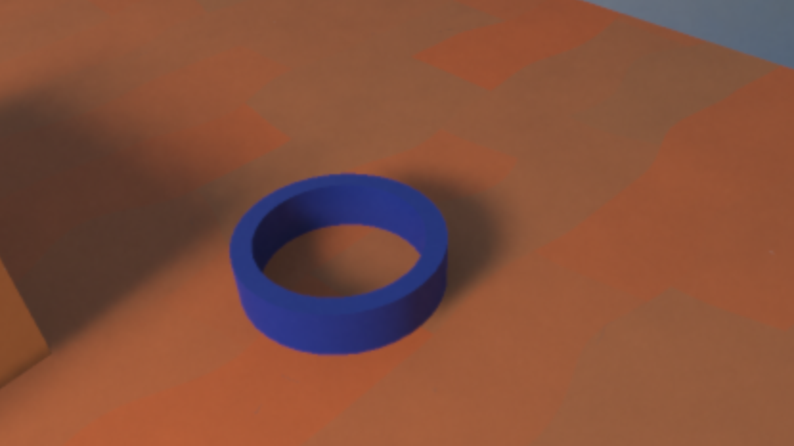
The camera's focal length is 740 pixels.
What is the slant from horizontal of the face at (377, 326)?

90°.

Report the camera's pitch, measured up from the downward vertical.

51°.

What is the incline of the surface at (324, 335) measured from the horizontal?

90°.

